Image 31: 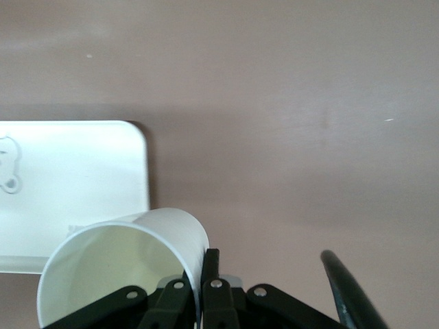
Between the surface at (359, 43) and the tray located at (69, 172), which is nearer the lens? the surface at (359, 43)
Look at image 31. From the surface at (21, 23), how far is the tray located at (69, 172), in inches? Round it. about 8 inches
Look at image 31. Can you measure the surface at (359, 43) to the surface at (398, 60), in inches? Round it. about 2 inches
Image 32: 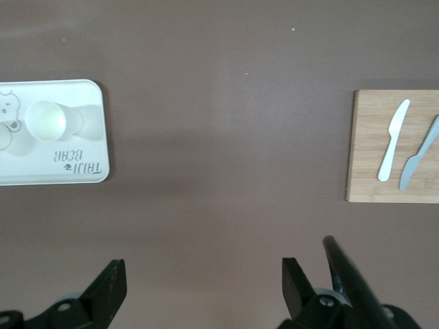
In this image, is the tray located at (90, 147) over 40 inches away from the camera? no
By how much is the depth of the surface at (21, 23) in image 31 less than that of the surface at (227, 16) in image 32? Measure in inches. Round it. 7 inches
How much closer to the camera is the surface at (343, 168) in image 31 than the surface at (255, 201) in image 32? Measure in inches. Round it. 10 inches
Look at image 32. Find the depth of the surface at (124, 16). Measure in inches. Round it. about 21 inches
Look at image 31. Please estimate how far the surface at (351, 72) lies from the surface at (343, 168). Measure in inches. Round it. about 5 inches
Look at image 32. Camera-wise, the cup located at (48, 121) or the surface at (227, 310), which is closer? the cup located at (48, 121)
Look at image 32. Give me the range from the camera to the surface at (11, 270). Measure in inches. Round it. about 25 inches
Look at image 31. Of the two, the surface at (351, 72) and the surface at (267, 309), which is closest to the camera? the surface at (267, 309)
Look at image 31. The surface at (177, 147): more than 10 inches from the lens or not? yes
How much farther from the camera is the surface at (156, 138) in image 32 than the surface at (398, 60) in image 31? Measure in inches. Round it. 10 inches
